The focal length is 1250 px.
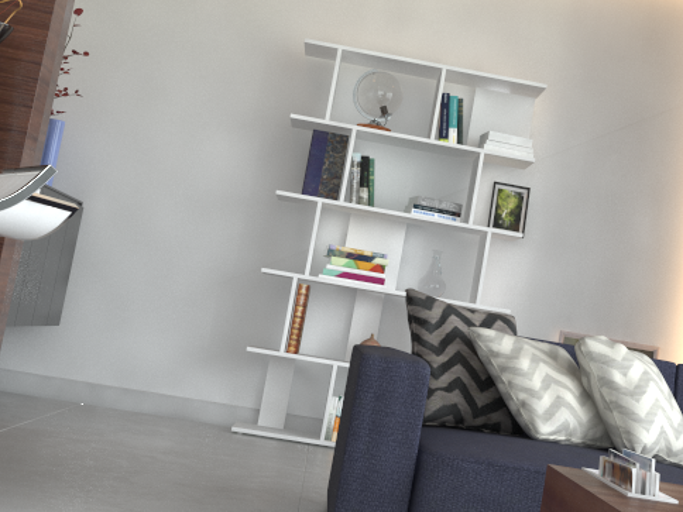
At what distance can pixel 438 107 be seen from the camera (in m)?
5.75

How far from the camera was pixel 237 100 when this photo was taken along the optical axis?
6059 mm

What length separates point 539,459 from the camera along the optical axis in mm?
3031

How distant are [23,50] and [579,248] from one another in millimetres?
3563

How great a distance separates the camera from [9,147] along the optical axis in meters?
3.06

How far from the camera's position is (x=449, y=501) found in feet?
9.66

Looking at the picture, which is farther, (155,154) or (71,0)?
(155,154)

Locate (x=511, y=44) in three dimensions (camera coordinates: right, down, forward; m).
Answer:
(0.84, -1.05, 6.09)

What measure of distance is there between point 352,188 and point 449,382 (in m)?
2.34

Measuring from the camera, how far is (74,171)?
604 cm

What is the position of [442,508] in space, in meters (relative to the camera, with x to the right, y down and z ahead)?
(0.24, 0.59, 2.94)

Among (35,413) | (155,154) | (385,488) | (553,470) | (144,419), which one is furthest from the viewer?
(155,154)

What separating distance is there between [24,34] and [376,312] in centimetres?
315

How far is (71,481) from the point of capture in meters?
3.63

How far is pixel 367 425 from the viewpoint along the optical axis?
3.00m

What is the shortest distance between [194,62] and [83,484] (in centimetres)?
291

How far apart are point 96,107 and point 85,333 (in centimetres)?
106

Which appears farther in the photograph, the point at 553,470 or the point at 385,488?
the point at 385,488

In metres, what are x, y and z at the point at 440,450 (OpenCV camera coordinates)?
(0.24, 0.47, 3.01)

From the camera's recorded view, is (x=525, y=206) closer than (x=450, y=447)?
No

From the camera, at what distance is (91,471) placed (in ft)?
12.7

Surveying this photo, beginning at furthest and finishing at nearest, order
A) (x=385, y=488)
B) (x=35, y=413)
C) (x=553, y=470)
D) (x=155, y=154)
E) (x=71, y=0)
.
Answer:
(x=155, y=154) > (x=35, y=413) > (x=71, y=0) > (x=385, y=488) > (x=553, y=470)

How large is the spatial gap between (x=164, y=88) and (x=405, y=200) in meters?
1.27
